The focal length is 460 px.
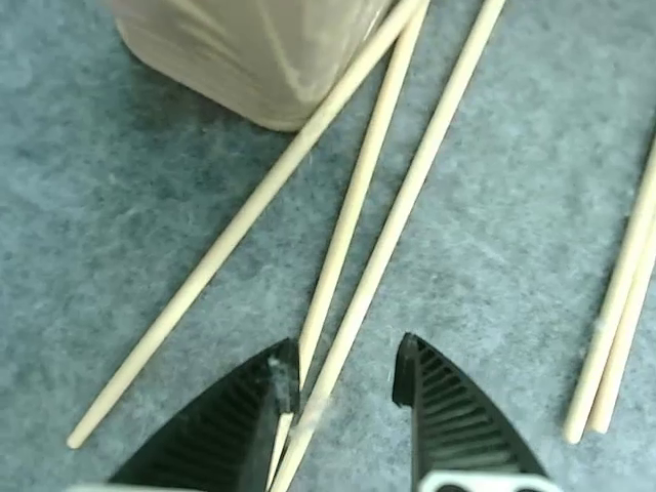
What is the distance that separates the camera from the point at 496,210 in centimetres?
14.5

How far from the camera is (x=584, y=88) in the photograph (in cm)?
13.5

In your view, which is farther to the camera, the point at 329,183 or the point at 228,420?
the point at 329,183

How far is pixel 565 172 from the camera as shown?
141 mm

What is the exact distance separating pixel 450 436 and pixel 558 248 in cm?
8.6

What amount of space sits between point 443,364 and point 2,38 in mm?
150

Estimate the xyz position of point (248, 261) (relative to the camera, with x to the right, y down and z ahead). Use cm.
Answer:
(-2.9, 0.5, 15.0)

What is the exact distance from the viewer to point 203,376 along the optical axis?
6.32 inches

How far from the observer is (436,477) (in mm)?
78

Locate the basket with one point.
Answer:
(241,56)

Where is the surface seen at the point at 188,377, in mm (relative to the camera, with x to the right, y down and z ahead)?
(-52, 46, 161)

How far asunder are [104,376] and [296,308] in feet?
0.236

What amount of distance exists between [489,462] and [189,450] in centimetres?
5.3

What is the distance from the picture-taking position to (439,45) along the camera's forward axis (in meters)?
0.132

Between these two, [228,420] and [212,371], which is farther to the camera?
[212,371]

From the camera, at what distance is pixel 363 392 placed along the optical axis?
0.163 metres

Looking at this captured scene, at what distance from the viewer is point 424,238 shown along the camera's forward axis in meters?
0.147

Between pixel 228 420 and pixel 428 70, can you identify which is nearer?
pixel 228 420
